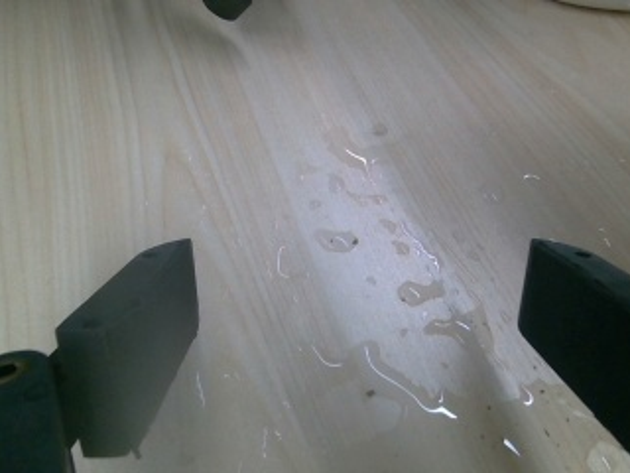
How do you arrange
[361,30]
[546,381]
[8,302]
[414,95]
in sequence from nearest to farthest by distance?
[546,381]
[8,302]
[414,95]
[361,30]

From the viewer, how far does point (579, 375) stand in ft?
0.20

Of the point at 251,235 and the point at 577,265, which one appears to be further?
the point at 251,235

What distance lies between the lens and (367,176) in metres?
0.15

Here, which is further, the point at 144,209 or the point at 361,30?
the point at 361,30

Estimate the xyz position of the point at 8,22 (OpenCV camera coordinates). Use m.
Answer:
(-0.154, -0.107, 0.215)

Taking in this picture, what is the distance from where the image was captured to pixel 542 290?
0.07 m

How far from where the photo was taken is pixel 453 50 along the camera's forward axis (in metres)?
0.18

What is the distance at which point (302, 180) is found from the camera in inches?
6.08

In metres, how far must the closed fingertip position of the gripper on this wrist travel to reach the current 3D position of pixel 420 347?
0.04

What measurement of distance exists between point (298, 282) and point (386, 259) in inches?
1.16

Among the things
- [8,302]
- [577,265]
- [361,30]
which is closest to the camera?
[577,265]

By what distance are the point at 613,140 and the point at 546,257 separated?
11.5 cm

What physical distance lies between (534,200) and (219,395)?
11.9 centimetres

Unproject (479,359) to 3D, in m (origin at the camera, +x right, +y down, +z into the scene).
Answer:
(0.047, 0.035, 0.121)

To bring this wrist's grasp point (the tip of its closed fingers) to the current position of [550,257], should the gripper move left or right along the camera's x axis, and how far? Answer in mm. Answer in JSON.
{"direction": "right", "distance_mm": 28}

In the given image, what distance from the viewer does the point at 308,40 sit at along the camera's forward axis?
0.19 meters

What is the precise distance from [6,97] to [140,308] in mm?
175

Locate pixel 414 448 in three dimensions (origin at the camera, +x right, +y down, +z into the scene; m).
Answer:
(0.026, 0.056, 0.112)

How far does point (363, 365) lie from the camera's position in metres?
0.12

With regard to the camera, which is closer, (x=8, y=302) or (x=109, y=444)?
(x=109, y=444)

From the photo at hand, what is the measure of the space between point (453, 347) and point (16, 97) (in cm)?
20.6

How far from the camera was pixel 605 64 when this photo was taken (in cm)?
17.0

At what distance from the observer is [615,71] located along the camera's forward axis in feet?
0.55

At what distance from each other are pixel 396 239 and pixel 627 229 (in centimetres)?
7.4

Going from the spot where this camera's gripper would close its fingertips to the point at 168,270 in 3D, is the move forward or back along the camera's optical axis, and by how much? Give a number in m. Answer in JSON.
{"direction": "back", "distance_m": 0.028}

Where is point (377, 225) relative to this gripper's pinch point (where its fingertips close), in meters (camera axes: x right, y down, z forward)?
(0.011, -0.010, 0.031)
